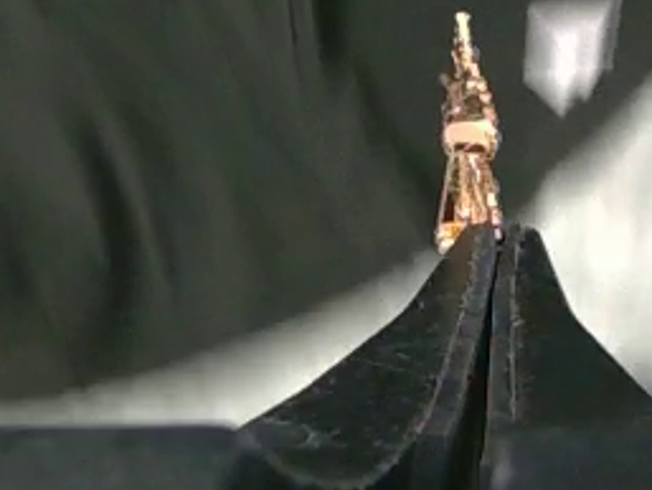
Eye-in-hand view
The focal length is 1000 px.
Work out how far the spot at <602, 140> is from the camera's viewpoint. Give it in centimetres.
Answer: Somewhere near 32.6 centimetres.
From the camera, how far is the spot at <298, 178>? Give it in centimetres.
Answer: 35.0 centimetres.
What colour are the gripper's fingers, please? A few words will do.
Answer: They are black.
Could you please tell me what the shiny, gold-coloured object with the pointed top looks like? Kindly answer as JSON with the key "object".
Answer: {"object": "miniature tower"}
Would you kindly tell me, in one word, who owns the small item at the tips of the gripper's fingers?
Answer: Unknown
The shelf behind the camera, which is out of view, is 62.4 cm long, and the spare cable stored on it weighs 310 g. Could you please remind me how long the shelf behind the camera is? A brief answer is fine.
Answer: 62.4 cm long
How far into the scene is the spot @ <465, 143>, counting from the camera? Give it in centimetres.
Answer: I'd estimate 14.6 centimetres.
